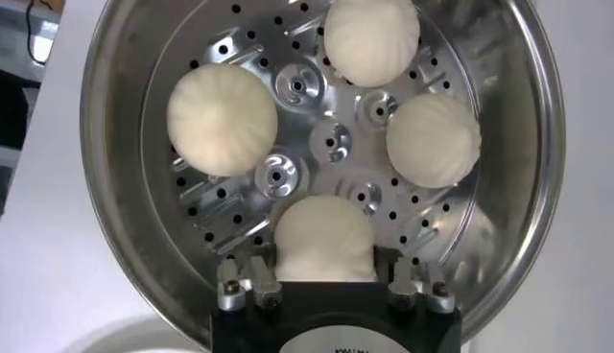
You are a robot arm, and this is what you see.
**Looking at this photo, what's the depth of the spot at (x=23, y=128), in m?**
It's about 0.756 meters away.

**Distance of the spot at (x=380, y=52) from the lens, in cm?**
Its depth is about 22.8 centimeters.

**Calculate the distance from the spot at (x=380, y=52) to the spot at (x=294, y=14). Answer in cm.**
About 7.9 centimeters, straight-line.

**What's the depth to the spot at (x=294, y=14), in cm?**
Around 25.2 centimeters.

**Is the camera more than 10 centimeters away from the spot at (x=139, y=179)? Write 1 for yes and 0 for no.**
1

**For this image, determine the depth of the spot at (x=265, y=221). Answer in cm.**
It's about 24.5 centimeters away.

